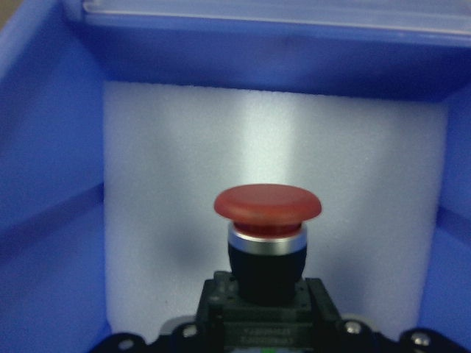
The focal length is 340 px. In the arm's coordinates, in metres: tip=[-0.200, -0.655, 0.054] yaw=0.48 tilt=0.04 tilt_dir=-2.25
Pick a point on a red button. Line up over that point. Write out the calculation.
Red button: at (262, 209)
Where the gripper would land: (262, 299)
Offset right in the picture ≈ -0.001 m
Offset up in the picture ≈ 0.049 m
Picture right, in the arm's axes = (cos(yaw), sin(yaw)) = (cos(0.48), sin(0.48)) = (0.887, 0.462)
Picture up, in the arm's axes = (-sin(yaw), cos(yaw)) = (-0.462, 0.887)
Move = offset right × picture right + offset up × picture up = -0.001 × (0.887, 0.462) + 0.049 × (-0.462, 0.887) = (-0.024, 0.043) m
Target = tip + move = (-0.200, -0.655) + (-0.024, 0.043) = (-0.224, -0.612) m
Length of the move = √((-0.024)² + 0.043²) = 0.049 m
Lined up already (within 0.02 m)? 0.049 ≥ 0.02, so no
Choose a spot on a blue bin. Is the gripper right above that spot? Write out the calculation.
Blue bin: at (62, 47)
Where the gripper would land: (262, 299)
Offset right in the picture ≈ -0.079 m
Offset up in the picture ≈ 0.113 m
Picture right, in the arm's axes = (cos(yaw), sin(yaw)) = (cos(0.48), sin(0.48)) = (0.887, 0.462)
Picture up, in the arm's axes = (-sin(yaw), cos(yaw)) = (-0.462, 0.887)
Move = offset right × picture right + offset up × picture up = -0.079 × (0.887, 0.462) + 0.113 × (-0.462, 0.887) = (-0.122, 0.064) m
Target = tip + move = (-0.200, -0.655) + (-0.122, 0.064) = (-0.322, -0.591) m
Length of the move = √((-0.122)² + 0.064²) = 0.138 m
Lined up (within 0.02 m)? 0.138 ≥ 0.02, so no
